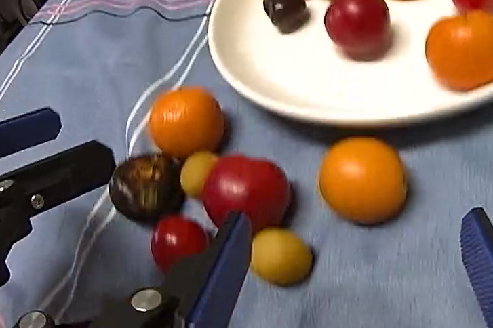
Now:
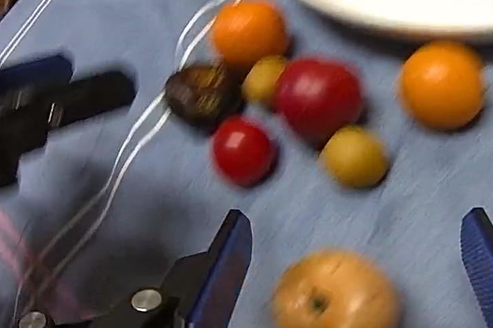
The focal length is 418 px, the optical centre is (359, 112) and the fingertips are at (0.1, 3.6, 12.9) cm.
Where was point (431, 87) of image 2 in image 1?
[349, 185]
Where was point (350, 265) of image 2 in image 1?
out of view
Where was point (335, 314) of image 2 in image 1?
out of view
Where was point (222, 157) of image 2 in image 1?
[162, 254]
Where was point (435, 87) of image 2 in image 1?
[352, 185]
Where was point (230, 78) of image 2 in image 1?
[169, 171]
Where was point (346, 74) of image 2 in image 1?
[271, 170]
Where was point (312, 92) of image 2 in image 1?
[234, 196]
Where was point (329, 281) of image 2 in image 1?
out of view
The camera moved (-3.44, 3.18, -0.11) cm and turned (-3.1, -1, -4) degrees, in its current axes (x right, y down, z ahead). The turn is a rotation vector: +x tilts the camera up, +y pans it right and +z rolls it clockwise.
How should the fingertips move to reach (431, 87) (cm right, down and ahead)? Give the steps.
Match in image 1: (349, 185)
Lens distortion: small
Without the rotation = (349, 185) rotated by (3.1, 1, 4) degrees = (352, 161)
Disparity in x = 352 - 431 = -79 px
Pixels from centre = 352 - 359 = -7 px
Depth = (focal length · move right - pixels from centre · move ahead) / disparity = (418 · (-3.44) - (-7) · (-0.11)) / (-79) = (-1437.92 - 0.77) / (-79) = -1438.69 / (-79) = 18.2 cm
Right of the camera = (x - centre x) · depth / focal length = (431 - 359) · 18.2 / 418 = 3.1 cm
Down from the camera = (y - centre y) · depth / focal length = (87 - 112) · 18.2 / 418 = -1.1 cm
From the fingertips = (right, down, depth) - fingertips = (3.1, -1.1, 18.2) - (0.1, 3.6, 12.9) = (3.0, -4.7, 5.3) cm
Would closing now pinch that exact spot? no
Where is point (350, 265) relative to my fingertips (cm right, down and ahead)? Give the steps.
Match in image 1: out of view, so can't triangulate
Depth by eye ≈ 13.5 cm
Right of the camera ≈ -0.3 cm
Down from the camera ≈ 5.2 cm
From the fingertips = (right, down, depth) - fingertips = (-0.3, 5.2, 13.5) - (0.1, 3.6, 12.9) = (-0.4, 1.6, 0.6) cm
Would closing now pinch that exact spot? maybe
